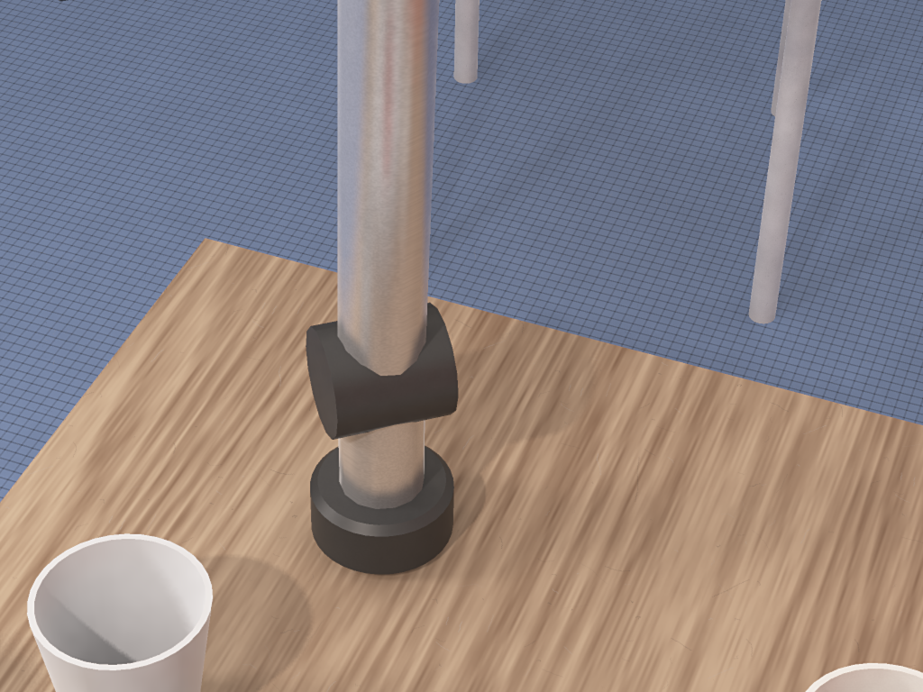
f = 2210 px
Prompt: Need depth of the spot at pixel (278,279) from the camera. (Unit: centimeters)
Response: 129cm.

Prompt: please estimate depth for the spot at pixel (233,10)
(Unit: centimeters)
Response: 276cm.

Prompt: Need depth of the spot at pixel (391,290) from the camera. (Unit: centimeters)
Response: 100cm.

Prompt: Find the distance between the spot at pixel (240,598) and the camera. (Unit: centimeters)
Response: 110cm.

